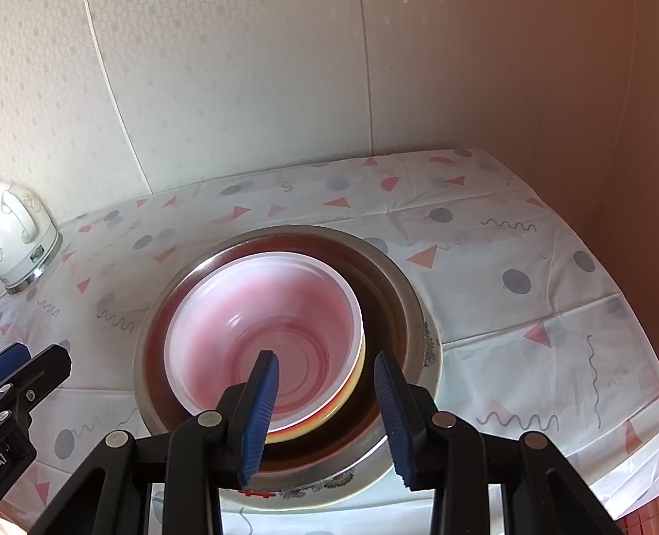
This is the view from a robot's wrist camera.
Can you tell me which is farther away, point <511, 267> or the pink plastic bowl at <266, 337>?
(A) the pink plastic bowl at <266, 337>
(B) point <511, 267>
B
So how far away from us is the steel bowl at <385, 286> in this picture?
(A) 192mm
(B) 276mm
A
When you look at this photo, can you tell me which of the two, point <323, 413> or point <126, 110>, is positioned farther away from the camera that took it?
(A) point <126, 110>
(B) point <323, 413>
A
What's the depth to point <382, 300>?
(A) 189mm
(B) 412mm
A
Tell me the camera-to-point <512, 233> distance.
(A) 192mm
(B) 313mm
B
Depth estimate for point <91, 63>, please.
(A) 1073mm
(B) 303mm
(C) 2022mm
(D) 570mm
B
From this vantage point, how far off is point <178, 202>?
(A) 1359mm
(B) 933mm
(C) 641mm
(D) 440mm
D
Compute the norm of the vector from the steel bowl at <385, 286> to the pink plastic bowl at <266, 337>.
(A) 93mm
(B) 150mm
A
